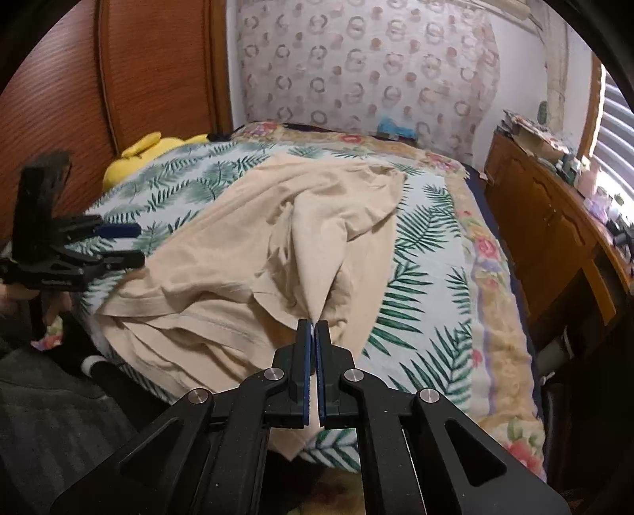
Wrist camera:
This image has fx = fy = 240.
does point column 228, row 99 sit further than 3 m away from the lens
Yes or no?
No
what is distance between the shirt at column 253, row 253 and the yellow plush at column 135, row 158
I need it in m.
The vector from the shirt at column 253, row 253 to the yellow plush at column 135, row 158 has a length of 0.842 m.
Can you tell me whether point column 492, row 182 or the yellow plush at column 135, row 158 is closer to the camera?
From the camera's viewpoint, the closer of point column 492, row 182 and the yellow plush at column 135, row 158 is the yellow plush at column 135, row 158.
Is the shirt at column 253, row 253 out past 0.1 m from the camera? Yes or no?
Yes
